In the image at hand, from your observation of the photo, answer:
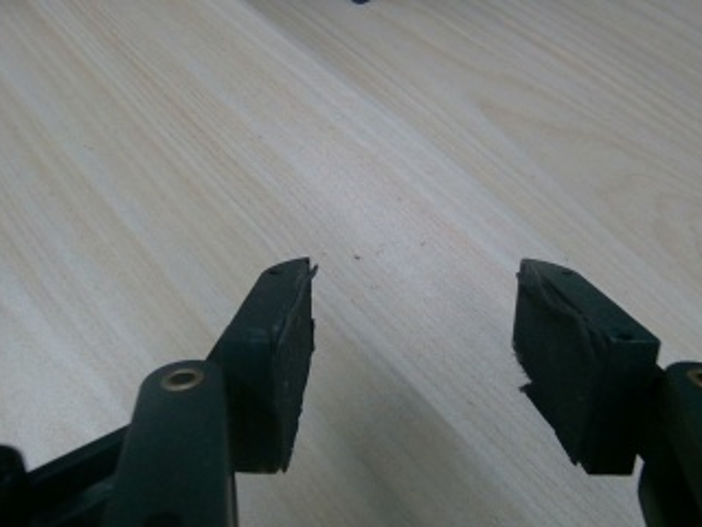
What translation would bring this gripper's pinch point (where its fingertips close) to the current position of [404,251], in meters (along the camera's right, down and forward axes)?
(0.003, -0.010, 0.041)

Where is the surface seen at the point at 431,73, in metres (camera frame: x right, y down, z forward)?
(0.033, -0.079, 0.196)

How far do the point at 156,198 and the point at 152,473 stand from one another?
0.402ft

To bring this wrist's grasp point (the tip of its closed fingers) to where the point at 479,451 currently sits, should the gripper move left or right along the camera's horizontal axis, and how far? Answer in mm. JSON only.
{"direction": "right", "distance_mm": 20}

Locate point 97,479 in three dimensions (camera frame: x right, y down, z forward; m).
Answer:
(-0.034, 0.029, 0.066)

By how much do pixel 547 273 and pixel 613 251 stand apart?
86 millimetres

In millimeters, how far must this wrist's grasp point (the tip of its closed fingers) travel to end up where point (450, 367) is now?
35

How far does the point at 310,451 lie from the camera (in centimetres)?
12.2

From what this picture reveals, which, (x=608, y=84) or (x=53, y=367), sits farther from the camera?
(x=608, y=84)

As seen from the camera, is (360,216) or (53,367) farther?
(360,216)

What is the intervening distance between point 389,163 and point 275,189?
42 mm

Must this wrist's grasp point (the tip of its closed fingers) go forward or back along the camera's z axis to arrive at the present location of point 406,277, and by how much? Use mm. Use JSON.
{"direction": "forward", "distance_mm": 36}

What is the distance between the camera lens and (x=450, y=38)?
208 mm

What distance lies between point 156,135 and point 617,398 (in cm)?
16.5

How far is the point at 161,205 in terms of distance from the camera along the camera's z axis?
158 mm

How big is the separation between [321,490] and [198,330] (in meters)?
0.055

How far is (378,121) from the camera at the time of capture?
0.594ft

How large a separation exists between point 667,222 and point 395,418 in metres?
0.119

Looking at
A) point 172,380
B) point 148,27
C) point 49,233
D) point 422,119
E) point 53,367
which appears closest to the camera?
point 172,380

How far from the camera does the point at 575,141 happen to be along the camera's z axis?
0.180 metres

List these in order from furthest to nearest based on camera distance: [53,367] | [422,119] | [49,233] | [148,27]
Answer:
[148,27] > [422,119] > [49,233] > [53,367]

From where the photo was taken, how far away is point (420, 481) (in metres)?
0.119

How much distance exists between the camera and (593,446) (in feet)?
0.236

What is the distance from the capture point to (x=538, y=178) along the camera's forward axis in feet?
0.557

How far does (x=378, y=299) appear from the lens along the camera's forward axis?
0.144 metres

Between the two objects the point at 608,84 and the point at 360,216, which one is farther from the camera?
the point at 608,84

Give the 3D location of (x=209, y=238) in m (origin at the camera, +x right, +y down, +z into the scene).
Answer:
(-0.044, -0.008, 0.153)
